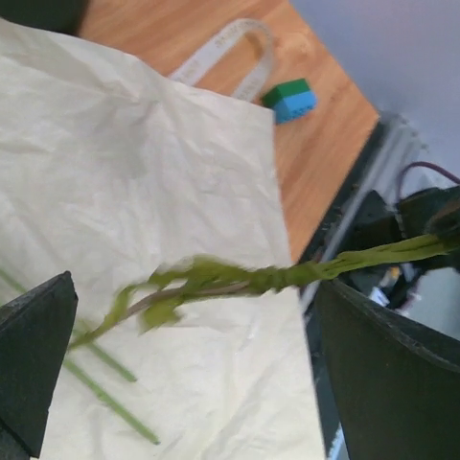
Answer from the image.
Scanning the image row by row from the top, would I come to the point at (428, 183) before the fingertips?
Yes.

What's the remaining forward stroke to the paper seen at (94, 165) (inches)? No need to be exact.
Approximately 8 inches.

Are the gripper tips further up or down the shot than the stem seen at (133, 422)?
In the shot, the gripper tips appear further up.

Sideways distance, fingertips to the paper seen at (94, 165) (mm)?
96 millimetres left, more or less.

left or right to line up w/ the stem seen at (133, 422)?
Left, as far as I can tell.

